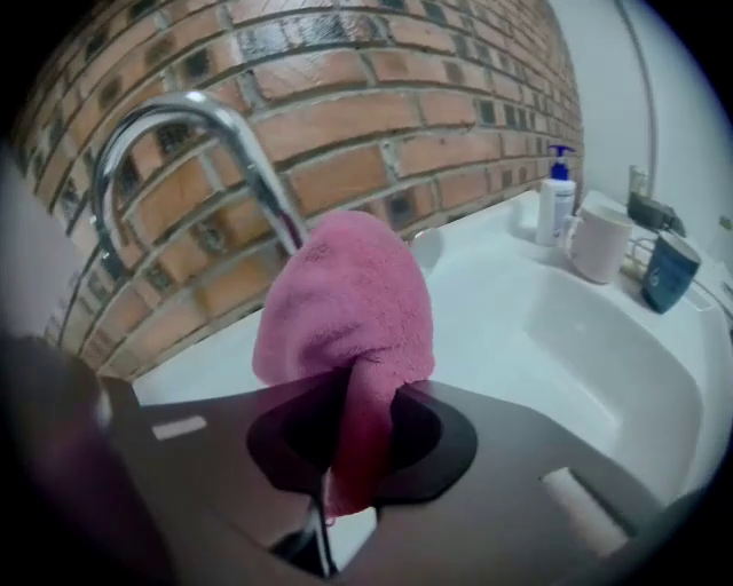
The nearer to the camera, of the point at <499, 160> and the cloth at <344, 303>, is the cloth at <344, 303>.
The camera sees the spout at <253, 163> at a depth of 8.3 cm.
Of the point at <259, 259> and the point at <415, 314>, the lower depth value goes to the point at <415, 314>.
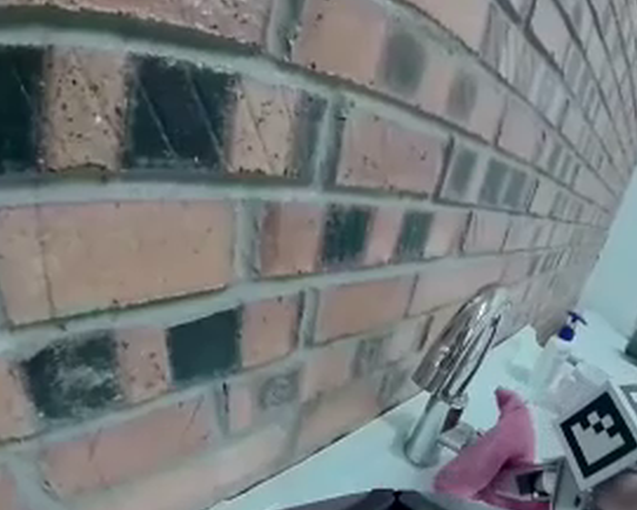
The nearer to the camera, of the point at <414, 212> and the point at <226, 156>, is the point at <226, 156>.
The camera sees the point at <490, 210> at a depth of 36.9 cm.
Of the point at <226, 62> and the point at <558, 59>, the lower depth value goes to the point at <226, 62>.
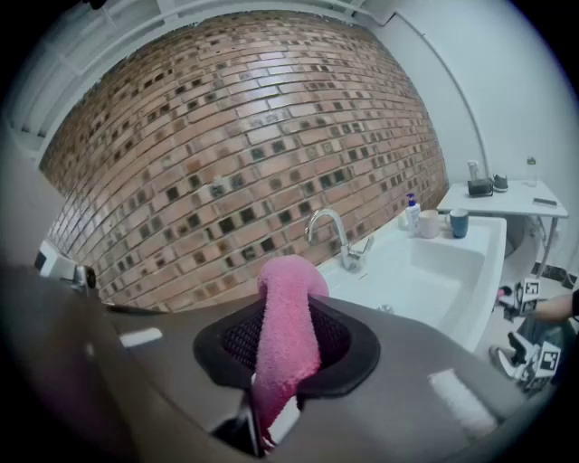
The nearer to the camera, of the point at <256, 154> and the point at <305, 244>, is the point at <256, 154>.
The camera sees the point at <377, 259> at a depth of 45.9 cm.
